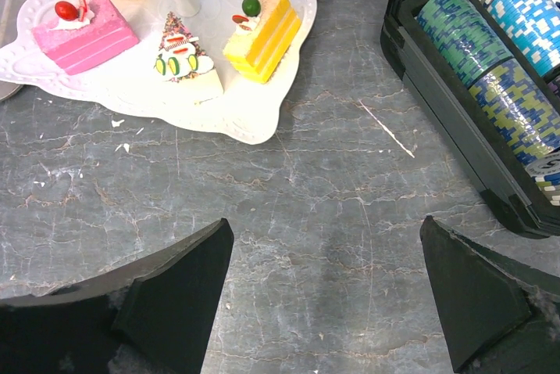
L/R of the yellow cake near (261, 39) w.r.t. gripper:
left
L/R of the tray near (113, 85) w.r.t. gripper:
left
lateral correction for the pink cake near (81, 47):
left
